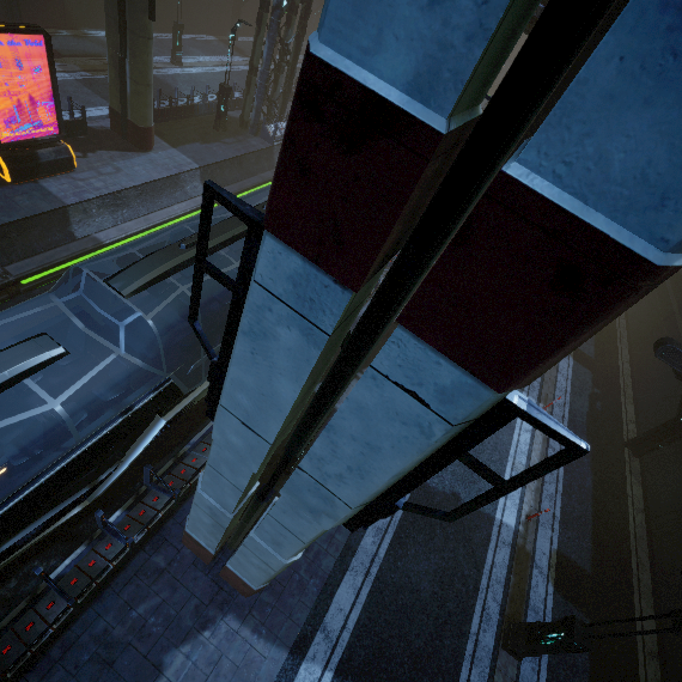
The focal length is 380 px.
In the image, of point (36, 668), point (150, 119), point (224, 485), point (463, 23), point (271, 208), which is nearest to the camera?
point (463, 23)

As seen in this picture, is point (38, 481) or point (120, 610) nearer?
point (38, 481)

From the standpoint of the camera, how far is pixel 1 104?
54.2ft

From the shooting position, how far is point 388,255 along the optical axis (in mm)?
2705

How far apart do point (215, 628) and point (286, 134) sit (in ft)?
32.6

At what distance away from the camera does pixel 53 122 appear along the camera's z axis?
1433cm

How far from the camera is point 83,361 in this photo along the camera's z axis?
8.24m

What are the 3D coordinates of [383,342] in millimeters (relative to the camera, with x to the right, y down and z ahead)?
(1744, 35, 15841)

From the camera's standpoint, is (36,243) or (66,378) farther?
(36,243)

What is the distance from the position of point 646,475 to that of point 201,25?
4248 centimetres

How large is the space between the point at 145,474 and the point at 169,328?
343cm

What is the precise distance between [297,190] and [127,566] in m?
9.59

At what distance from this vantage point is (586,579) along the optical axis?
40.9ft

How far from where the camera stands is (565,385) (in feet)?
60.7

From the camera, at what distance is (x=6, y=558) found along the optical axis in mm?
6905

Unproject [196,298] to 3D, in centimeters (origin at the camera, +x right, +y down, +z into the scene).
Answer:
(-158, -48, 417)

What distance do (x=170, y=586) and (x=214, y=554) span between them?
4.10 ft

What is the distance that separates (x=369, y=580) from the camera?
33.3 ft

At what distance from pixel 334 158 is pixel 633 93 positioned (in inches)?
53.1

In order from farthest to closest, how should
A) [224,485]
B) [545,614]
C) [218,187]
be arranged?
[545,614] > [224,485] > [218,187]

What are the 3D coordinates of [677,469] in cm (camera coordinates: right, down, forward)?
(1316, 499, 1524)

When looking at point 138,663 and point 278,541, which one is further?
point 138,663

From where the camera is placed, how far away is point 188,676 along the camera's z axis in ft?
25.9
